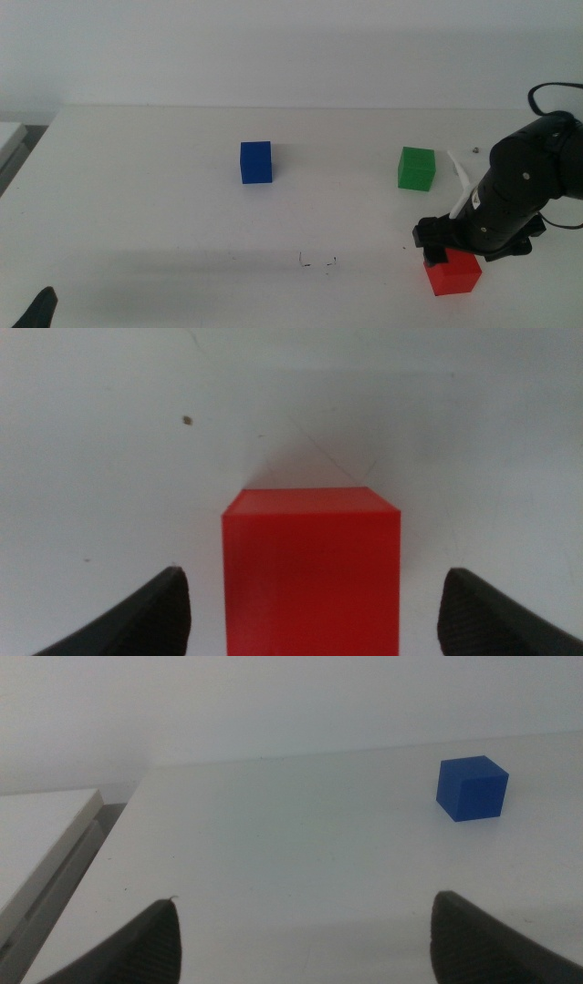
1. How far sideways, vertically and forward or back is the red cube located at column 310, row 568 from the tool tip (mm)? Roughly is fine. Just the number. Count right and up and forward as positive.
(-1, +9, +3)
